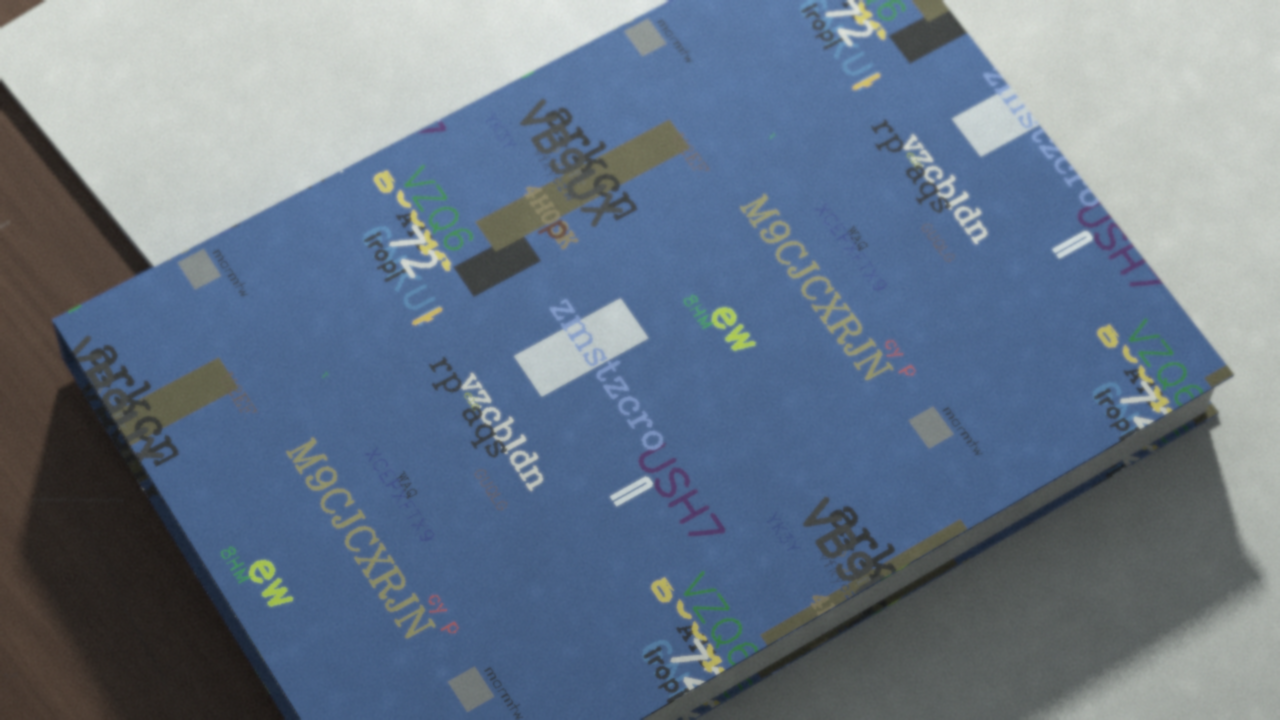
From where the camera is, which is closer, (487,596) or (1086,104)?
(487,596)

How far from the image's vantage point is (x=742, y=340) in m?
0.641

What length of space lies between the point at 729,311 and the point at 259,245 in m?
0.087

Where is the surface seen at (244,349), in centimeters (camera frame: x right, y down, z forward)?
(-7.2, -0.2, 63.7)

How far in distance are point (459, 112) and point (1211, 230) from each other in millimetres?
146

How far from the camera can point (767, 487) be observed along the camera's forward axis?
627 mm

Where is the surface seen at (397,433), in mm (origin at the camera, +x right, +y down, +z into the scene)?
(-43, 13, 630)

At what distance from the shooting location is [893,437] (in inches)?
24.90

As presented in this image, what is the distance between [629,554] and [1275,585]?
11.9 centimetres

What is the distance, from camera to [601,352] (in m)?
0.639

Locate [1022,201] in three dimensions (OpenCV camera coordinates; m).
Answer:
(0.071, -0.030, 0.656)

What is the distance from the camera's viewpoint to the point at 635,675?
610 mm

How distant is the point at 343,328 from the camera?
2.097ft

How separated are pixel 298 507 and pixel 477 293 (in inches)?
2.10

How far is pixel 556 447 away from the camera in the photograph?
2.066 feet

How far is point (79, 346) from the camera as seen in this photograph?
636mm

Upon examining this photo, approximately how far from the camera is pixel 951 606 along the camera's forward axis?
2.087 ft

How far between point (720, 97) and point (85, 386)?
13.1cm

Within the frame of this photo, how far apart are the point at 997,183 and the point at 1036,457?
0.186 ft

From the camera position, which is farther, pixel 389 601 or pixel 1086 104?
pixel 1086 104
